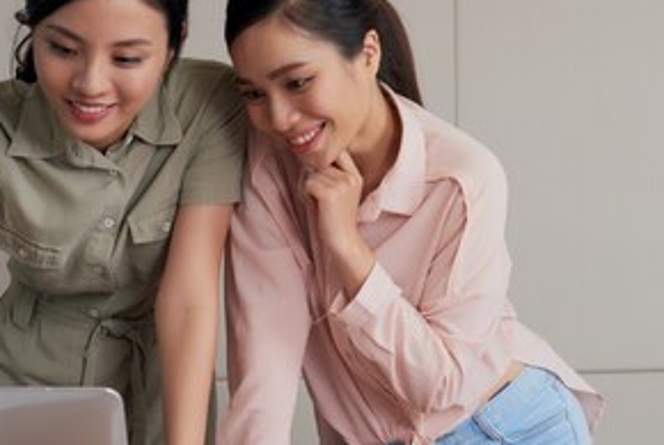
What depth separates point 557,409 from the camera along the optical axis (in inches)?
86.5

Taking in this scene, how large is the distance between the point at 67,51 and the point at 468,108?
1541 mm

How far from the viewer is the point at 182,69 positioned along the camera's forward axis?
219cm

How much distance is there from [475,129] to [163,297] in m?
1.49

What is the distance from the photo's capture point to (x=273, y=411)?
2.00 metres

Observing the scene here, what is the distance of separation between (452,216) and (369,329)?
0.73 ft

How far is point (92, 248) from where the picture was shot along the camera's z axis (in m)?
2.11

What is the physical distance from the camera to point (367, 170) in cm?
213

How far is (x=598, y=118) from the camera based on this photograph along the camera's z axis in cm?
345

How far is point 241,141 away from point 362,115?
175 mm

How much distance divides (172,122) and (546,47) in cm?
151

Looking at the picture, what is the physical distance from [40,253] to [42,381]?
0.22 meters

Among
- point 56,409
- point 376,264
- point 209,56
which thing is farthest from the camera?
point 209,56

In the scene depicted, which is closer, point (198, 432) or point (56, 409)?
point (56, 409)

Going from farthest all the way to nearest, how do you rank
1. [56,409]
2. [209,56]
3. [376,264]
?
[209,56]
[376,264]
[56,409]

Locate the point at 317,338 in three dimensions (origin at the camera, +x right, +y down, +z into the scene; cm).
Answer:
(-2, 16, 212)

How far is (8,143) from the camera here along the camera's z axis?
2105 millimetres

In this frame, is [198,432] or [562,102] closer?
[198,432]

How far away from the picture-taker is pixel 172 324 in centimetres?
202

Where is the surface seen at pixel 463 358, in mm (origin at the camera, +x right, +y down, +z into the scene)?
(175, 181, 1994)

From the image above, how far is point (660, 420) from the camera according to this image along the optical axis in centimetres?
349

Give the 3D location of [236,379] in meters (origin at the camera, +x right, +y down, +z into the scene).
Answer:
(-0.13, 0.21, 2.03)

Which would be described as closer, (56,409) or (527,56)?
(56,409)
